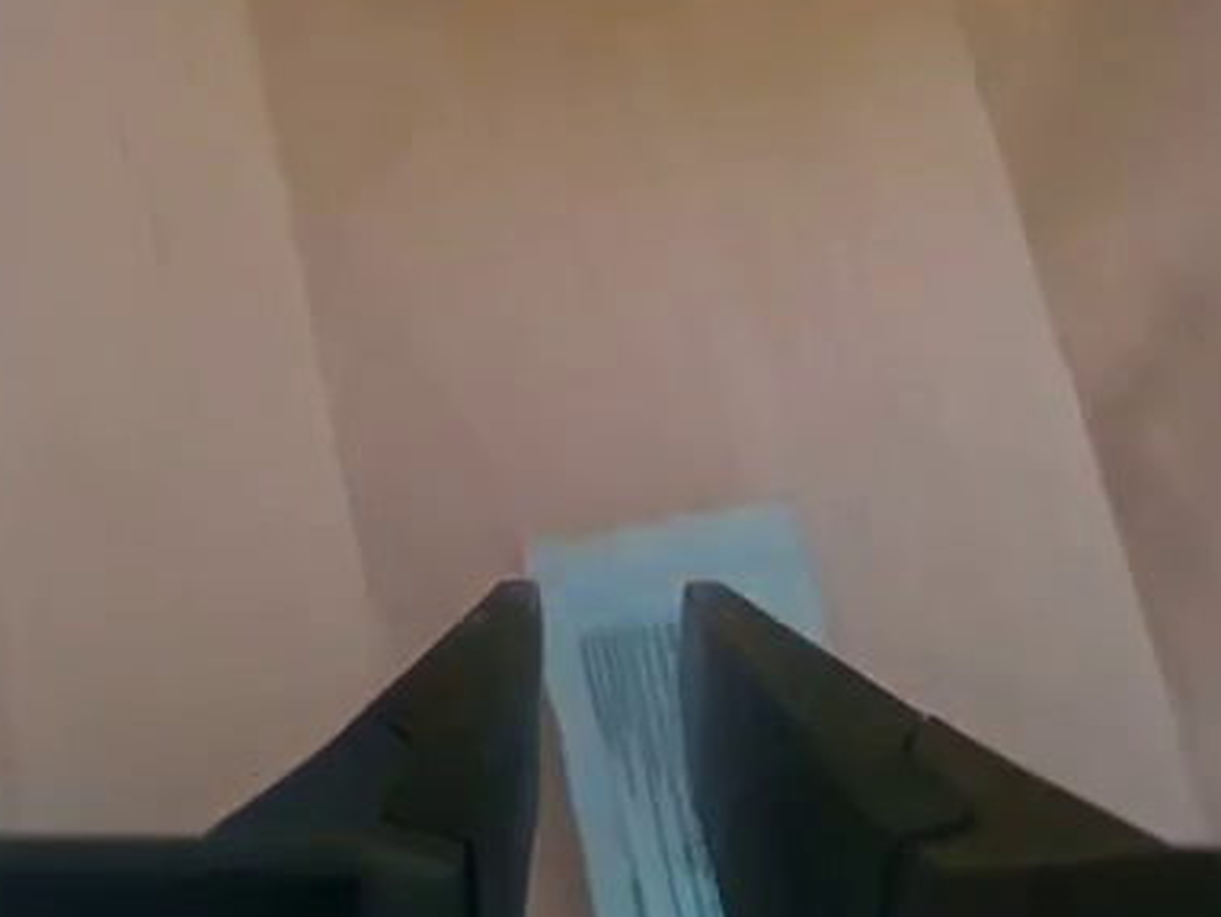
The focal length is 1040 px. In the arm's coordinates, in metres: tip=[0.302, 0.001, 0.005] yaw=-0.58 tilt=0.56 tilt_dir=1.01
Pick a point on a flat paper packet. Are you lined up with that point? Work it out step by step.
Flat paper packet: at (650, 746)
Spot straight below the gripper: (602, 659)
Offset right in the image ≈ 0.006 m
Offset up in the image ≈ -0.011 m
Image right, in the arm's axes = (cos(yaw), sin(yaw)) = (cos(-0.58), sin(-0.58)) = (0.836, -0.548)
Image up, in the arm's axes = (-sin(yaw), cos(yaw)) = (0.548, 0.836)
Move = offset right × image right + offset up × image up = 0.006 × (0.836, -0.548) + (-0.011) × (0.548, 0.836) = (-0.001, -0.012) m
New position = tip + move = (0.302, 0.001) + (-0.001, -0.012) = (0.301, -0.011) m
Distance to move = √((-0.001)² + (-0.012)²) = 0.012 m
Lined up (within 0.02 m)? 0.012 < 0.02, so yes
